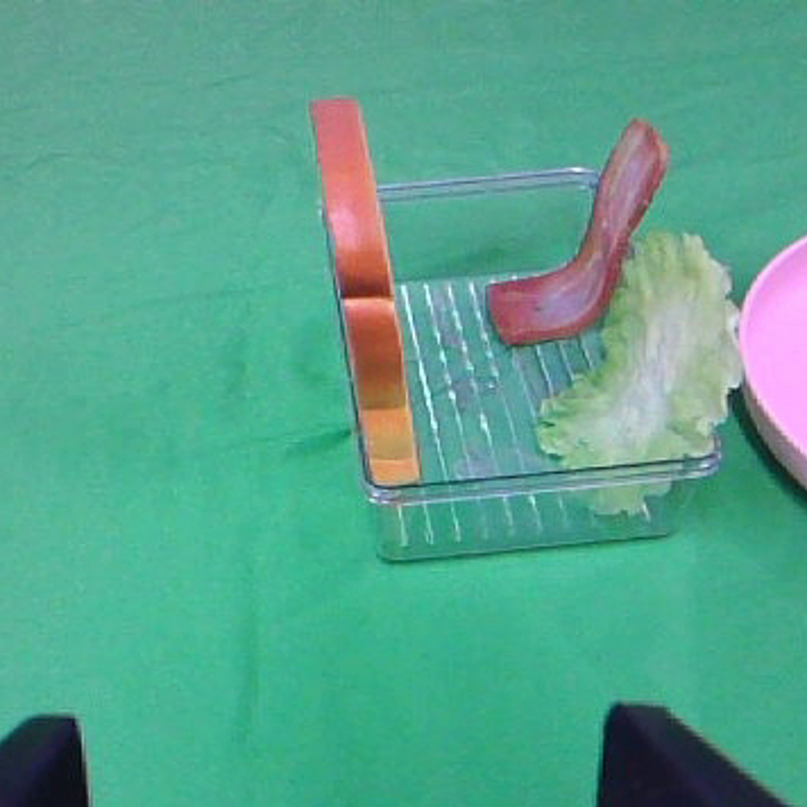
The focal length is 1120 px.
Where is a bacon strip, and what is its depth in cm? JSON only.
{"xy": [554, 304], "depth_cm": 53.5}
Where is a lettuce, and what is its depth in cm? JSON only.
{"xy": [653, 397], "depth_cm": 45.1}
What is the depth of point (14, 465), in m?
0.484
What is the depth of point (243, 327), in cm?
53.7
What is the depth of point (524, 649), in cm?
41.5
